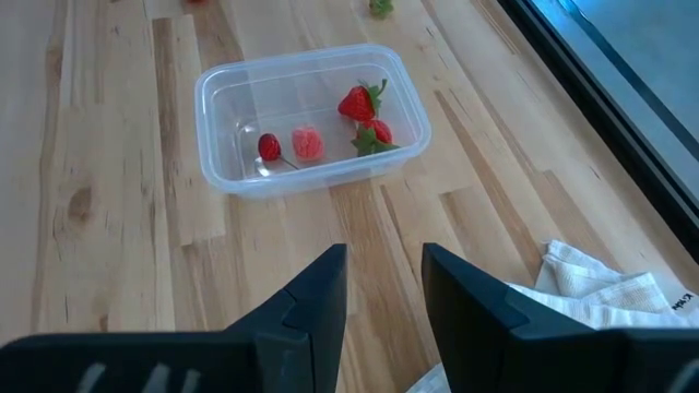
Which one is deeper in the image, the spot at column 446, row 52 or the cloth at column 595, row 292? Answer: The spot at column 446, row 52
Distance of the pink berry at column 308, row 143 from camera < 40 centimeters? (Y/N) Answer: Y
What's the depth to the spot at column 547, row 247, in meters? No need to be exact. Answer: 0.29 meters
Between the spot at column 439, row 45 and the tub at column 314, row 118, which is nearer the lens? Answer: The tub at column 314, row 118
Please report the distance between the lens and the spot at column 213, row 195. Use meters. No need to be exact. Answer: 0.29 meters
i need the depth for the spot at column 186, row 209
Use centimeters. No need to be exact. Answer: 29 centimeters
